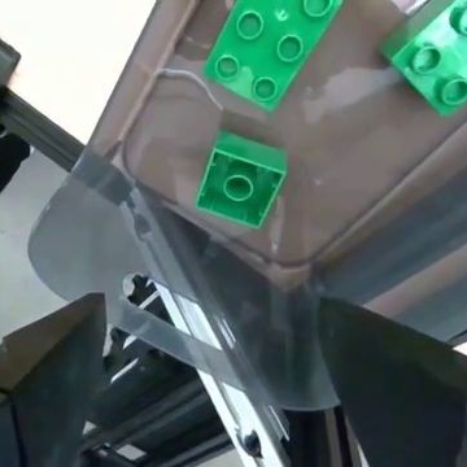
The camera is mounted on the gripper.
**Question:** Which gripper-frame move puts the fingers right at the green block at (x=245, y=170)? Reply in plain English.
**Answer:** To get to the green block at (x=245, y=170): 19 millimetres to the right, 18 millimetres up and 87 millimetres forward.

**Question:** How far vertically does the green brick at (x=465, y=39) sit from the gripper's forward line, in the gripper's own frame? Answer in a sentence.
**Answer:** Shift 69 millimetres up to line up.

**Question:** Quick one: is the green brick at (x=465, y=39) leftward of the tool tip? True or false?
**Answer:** false

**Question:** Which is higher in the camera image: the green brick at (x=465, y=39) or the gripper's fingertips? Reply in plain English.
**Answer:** In the camera image, the green brick at (x=465, y=39) appears higher than the gripper's fingertips.

